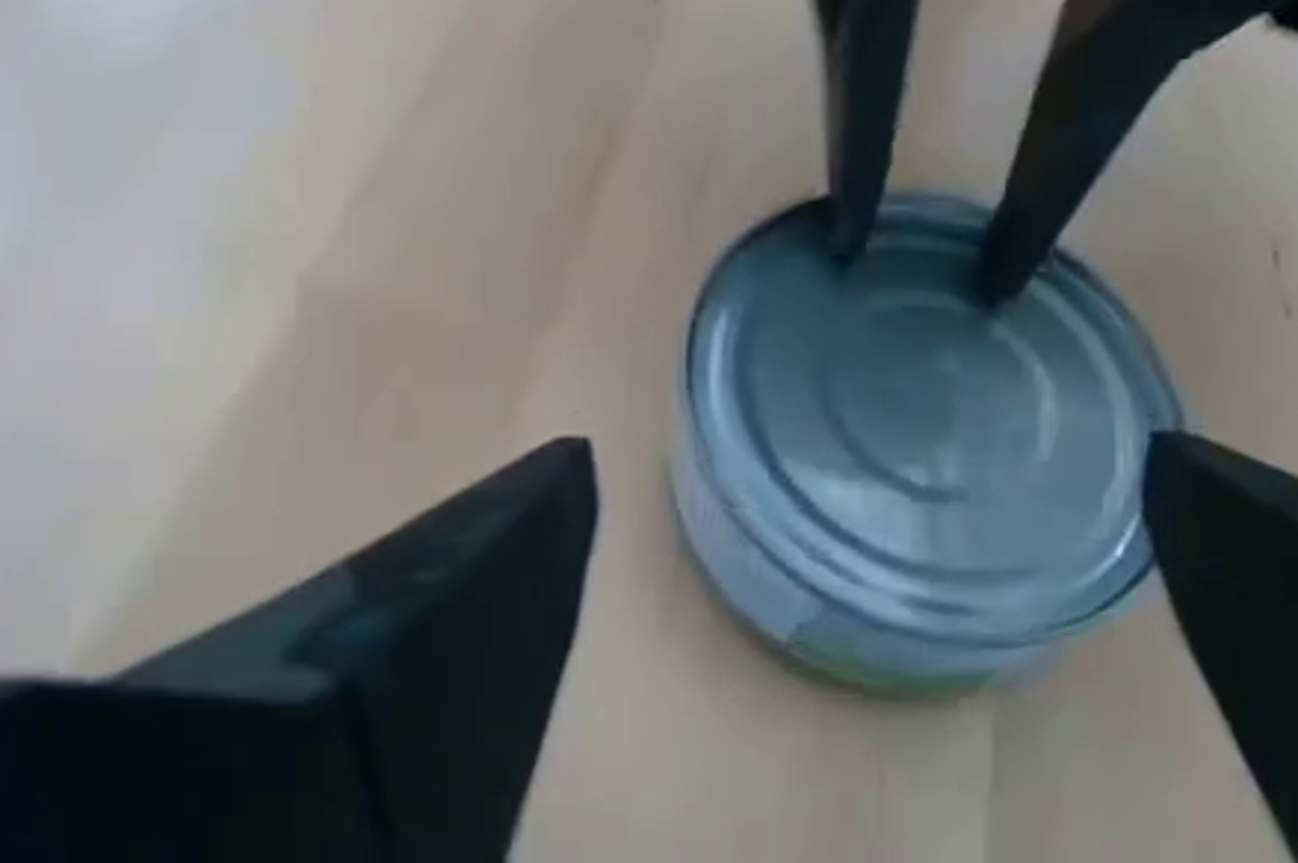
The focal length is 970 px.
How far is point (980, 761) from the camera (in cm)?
16.8
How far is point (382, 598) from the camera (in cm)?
6.9
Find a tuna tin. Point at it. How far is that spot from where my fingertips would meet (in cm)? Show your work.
Where the fingertips would meet: pixel (867, 497), depth ≈ 10.9 cm
Tuna tin: pixel (918, 430), depth ≈ 16.5 cm
Forward = object depth − fingertip depth = 16.5 − 10.9 = 5.6 cm
Right of the fingertips ≈ 1.4 cm
Down from the fingertips ≈ -0.2 cm
Straight-line distance = √(forward² + right² + down²) = √(5.6² + 1.4² + (-0.2)²) = 5.8 cm
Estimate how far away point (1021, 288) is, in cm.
18.1
